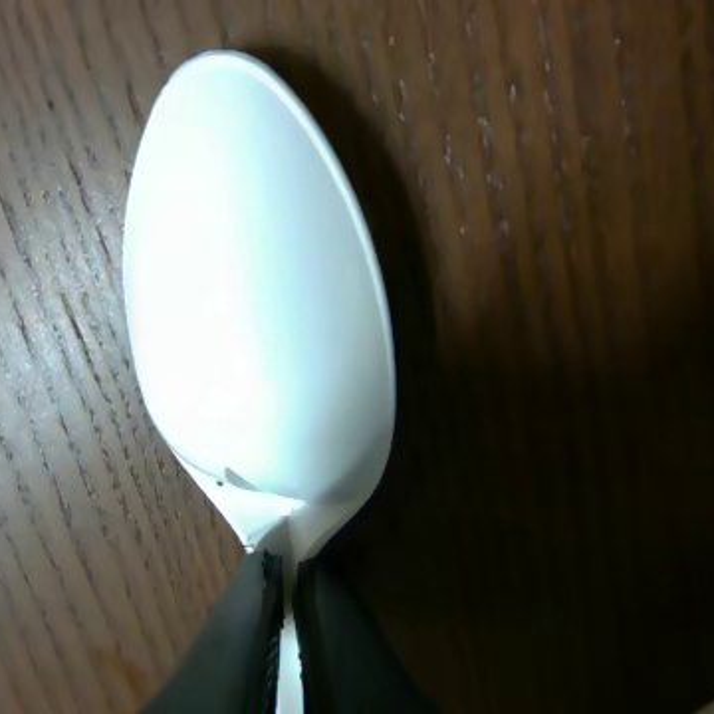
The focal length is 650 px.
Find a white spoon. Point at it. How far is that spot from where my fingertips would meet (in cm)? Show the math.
Where the fingertips would meet: at (276, 586), depth ≈ 9.5 cm
White spoon: at (252, 284), depth ≈ 7.7 cm
Forward = object depth − fingertip depth = 7.7 − 9.5 = -1.8 cm
Right of the fingertips ≈ -0.3 cm
Down from the fingertips ≈ -4.2 cm
Distance = √(forward² + right² + down²) = √((-1.8)² + (-0.3)² + (-4.2)²) = 4.6 cm
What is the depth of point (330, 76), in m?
0.074
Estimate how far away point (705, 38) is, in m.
0.067
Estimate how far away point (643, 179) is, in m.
0.072
